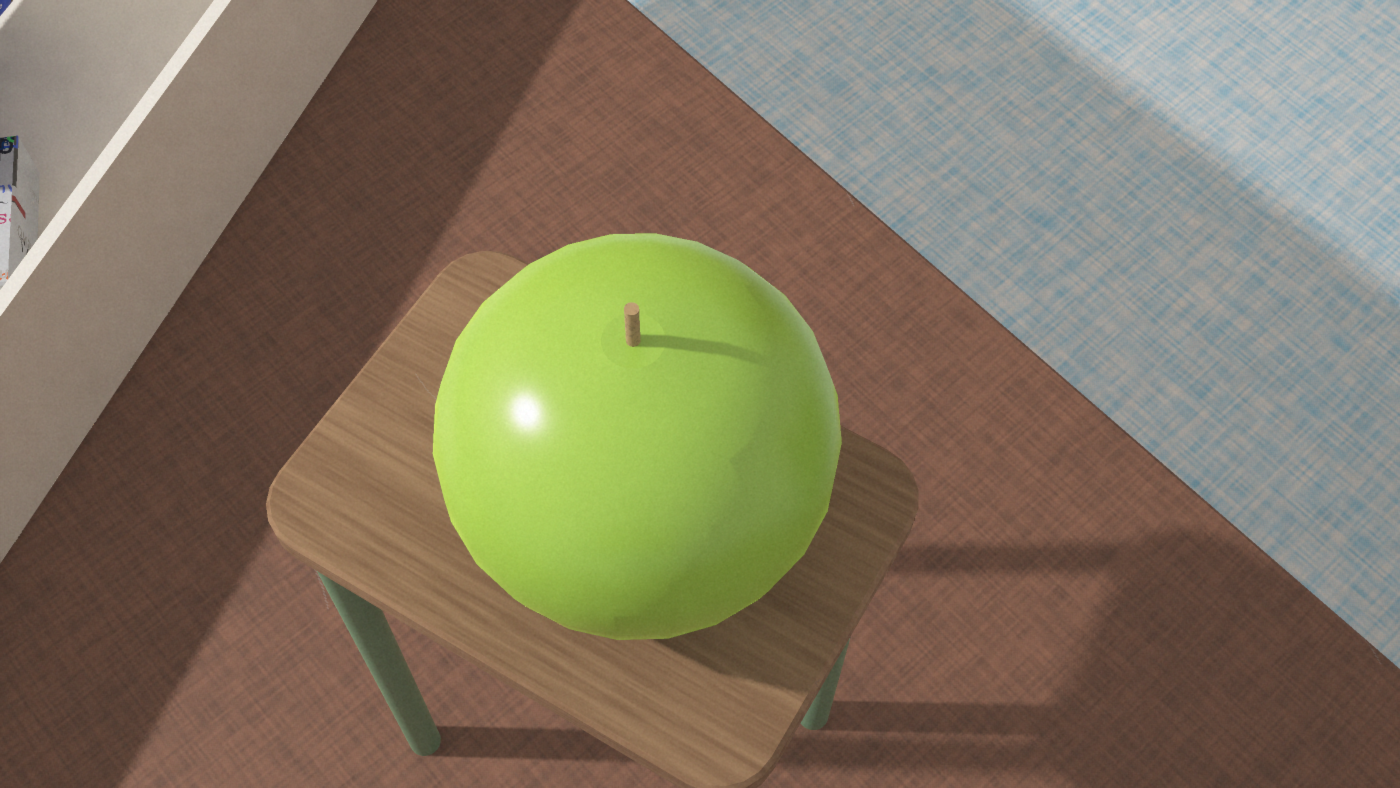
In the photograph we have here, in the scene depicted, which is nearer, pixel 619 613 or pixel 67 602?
pixel 619 613

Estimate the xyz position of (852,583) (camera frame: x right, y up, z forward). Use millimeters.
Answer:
(31, -39, 319)

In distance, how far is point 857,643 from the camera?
1.601 feet

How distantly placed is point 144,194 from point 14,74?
129mm

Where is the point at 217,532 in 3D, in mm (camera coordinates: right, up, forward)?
(-155, -45, 504)

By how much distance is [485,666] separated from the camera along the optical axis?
0.313 metres

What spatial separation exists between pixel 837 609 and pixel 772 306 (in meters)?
0.071

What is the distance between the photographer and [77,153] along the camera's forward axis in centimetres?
57.0

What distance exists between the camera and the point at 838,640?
31.4 centimetres

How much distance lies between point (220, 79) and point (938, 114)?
118.8 centimetres

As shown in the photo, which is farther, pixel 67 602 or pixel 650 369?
pixel 67 602

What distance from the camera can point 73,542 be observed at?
1.645 ft

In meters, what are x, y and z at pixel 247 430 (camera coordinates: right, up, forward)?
(-0.151, -0.012, 0.521)

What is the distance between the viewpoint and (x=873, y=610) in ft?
1.618

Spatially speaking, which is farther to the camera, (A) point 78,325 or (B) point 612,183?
(B) point 612,183

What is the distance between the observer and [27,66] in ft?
1.935

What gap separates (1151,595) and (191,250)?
0.343m

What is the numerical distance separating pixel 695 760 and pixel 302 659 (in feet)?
0.720

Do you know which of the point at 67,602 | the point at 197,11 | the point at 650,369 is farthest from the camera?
the point at 197,11

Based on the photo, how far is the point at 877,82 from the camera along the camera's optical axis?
1.642 metres

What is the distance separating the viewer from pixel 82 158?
56.9 centimetres

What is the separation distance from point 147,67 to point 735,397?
1.343ft

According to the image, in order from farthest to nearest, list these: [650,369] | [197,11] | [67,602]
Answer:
[197,11] > [67,602] > [650,369]
